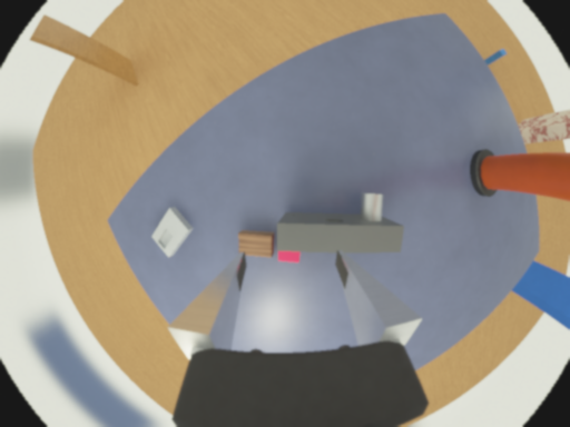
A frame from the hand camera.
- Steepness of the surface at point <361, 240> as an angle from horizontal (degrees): 0
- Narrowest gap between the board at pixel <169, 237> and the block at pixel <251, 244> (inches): 3.5
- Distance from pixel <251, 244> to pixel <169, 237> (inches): 6.3
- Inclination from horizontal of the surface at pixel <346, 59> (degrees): 0
